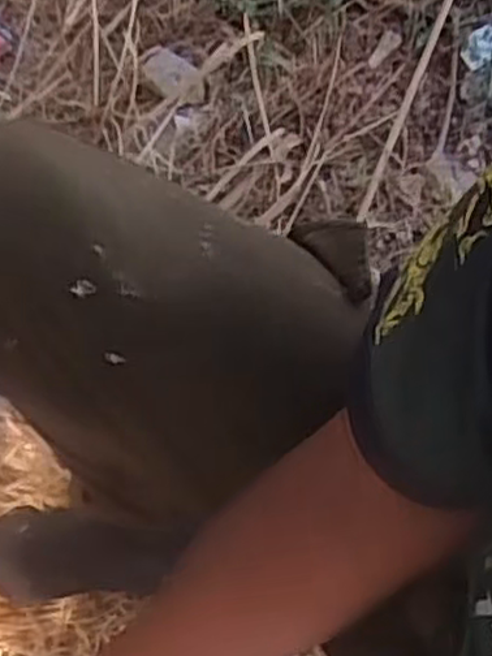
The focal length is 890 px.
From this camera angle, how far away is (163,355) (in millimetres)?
457

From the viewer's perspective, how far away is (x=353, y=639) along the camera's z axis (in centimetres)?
44.4

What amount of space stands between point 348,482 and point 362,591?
6.0 centimetres

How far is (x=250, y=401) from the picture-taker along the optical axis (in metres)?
0.473

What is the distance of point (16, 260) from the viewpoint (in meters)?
0.450

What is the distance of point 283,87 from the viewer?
963 millimetres

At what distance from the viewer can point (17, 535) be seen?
81.2 cm

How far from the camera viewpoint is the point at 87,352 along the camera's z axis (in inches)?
17.91

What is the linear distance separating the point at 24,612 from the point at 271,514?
19.70 inches

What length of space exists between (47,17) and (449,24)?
0.456 m

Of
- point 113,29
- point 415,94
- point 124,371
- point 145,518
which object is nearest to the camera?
point 124,371

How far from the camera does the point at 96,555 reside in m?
0.815

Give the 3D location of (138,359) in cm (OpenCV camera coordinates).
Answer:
(-5.4, 1.7, 45.6)

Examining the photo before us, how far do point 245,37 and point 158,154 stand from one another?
0.159 meters

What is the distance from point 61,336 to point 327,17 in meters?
0.649

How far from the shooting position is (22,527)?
2.676ft

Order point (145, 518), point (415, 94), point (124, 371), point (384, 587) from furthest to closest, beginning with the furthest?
1. point (415, 94)
2. point (145, 518)
3. point (124, 371)
4. point (384, 587)

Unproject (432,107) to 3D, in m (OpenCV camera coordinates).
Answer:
(0.196, -0.230, 0.929)

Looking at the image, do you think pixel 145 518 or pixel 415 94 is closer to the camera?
pixel 145 518

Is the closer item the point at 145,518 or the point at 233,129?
the point at 145,518

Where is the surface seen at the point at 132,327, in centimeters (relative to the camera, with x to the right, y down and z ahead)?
(-5.6, 0.0, 45.0)

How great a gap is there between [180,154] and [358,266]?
0.526 m
